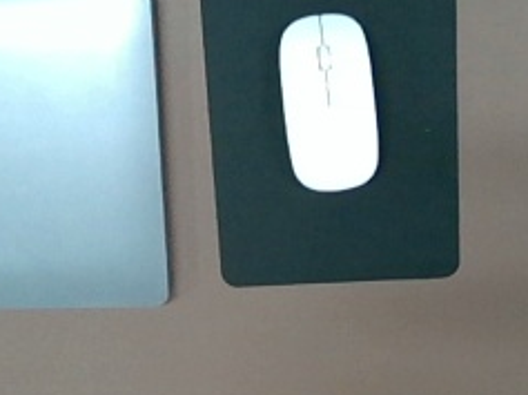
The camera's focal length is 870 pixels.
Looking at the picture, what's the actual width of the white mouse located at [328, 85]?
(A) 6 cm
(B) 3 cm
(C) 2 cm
A
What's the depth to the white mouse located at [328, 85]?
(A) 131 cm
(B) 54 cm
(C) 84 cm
B
